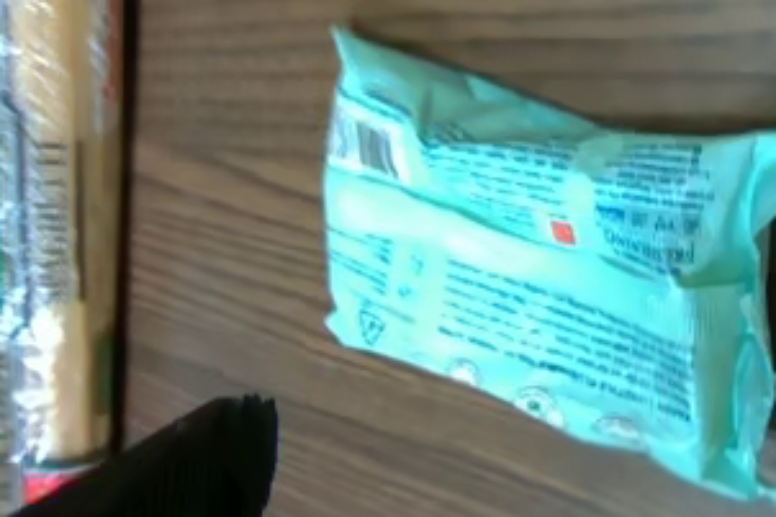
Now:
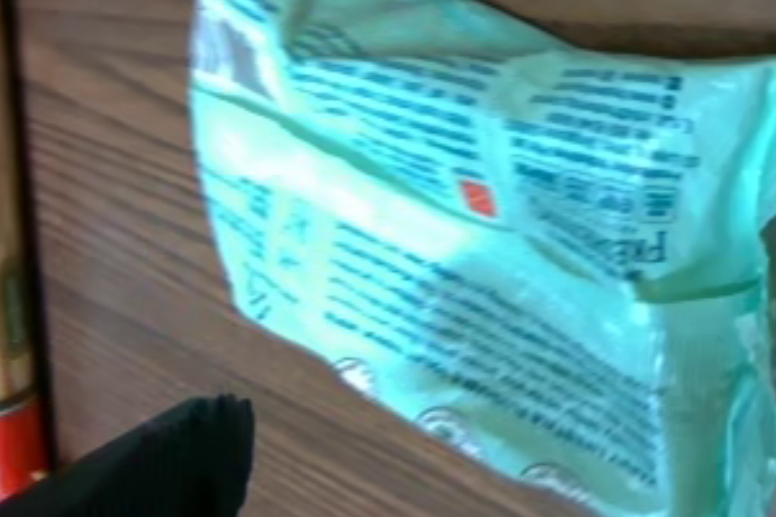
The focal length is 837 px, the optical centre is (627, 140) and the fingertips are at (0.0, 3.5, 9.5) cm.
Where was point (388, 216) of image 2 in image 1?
[492, 251]
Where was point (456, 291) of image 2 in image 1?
[542, 301]
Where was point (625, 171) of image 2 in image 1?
[669, 204]
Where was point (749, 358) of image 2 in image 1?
[748, 328]
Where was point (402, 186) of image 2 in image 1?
[502, 230]
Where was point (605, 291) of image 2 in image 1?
[655, 284]
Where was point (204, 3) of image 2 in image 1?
[342, 109]
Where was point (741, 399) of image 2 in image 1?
[743, 358]
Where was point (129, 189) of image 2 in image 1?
[227, 259]
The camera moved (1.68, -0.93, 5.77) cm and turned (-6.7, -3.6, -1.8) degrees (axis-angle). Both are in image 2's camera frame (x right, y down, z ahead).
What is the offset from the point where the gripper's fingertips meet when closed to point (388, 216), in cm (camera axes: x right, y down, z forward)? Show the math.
Match in image 1: (492, 251)
Lens distortion: small
With the camera's turn undone = (492, 251) rotated by (6.7, 3.6, 1.8) degrees = (545, 149)
Disparity in x = 545 - 388 = 157 px
Pixels from centre = 545 - 627 = -82 px
Depth = (focal length × move right - pixels from centre × move ahead) / disparity = (837 × 1.68 - (-82) × 5.77) / 157 = (1406.16 - (-473.14)) / 157 = 1879.3 / 157 = 12.0 cm
Right of the camera = (x - centre x) × depth / focal length = (388 - 627) × 12.0 / 837 = -3.4 cm
Down from the camera = (y - centre y) × depth / focal length = (216 - 140) × 12.0 / 837 = 1.1 cm
From the fingertips = (right, down, depth) - fingertips = (-3.4, 1.1, 12.0) - (0.0, 3.5, 9.5) = (-3.4, -2.4, 2.5) cm
Between the fingers? no
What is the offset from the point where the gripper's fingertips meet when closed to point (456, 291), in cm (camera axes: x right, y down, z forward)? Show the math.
Match in image 1: (542, 301)
Lens distortion: small
With the camera's turn undone = (542, 301) rotated by (6.7, 3.6, 1.8) degrees = (592, 199)
Disparity in x = 592 - 456 = 136 px
Pixels from centre = 592 - 627 = -35 px
Depth = (focal length × move right - pixels from centre × move ahead) / disparity = (837 × 1.68 - (-35) × 5.77) / 136 = (1406.16 - (-201.95)) / 136 = 1608.11 / 136 = 11.8 cm
Right of the camera = (x - centre x) × depth / focal length = (456 - 627) × 11.8 / 837 = -2.4 cm
Down from the camera = (y - centre y) × depth / focal length = (291 - 140) × 11.8 / 837 = 2.1 cm
From the fingertips = (right, down, depth) - fingertips = (-2.4, 2.1, 11.8) - (0.0, 3.5, 9.5) = (-2.4, -1.4, 2.3) cm
Between the fingers? no
